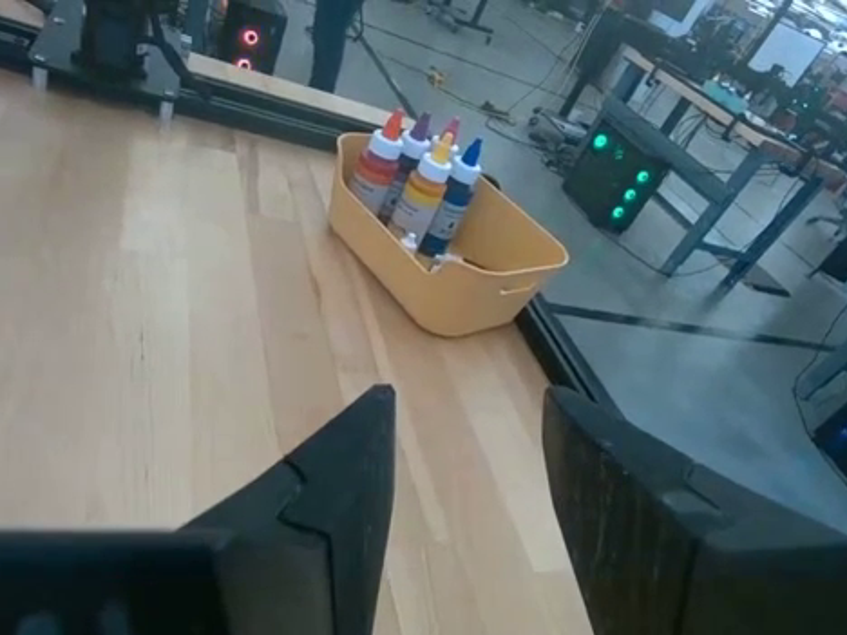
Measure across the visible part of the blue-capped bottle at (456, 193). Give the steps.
Real size ≈ 11.6 cm
Edges: (431, 256), (479, 139)
Size in the image = √((479 − 431)² + (256 − 139)²) = 126 px
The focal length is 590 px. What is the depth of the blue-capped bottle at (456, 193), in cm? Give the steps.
Distance = focal length × real size ÷ size in the image = 590 × 11.6 ÷ 126 = 54.3 cm
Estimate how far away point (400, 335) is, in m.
0.465
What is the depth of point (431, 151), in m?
0.512
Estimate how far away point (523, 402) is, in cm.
46.3
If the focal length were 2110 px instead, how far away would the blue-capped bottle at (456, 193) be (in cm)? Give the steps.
Distance = focal length × real size ÷ size in the image = 2110 × 11.6 ÷ 126 = 194.3 cm
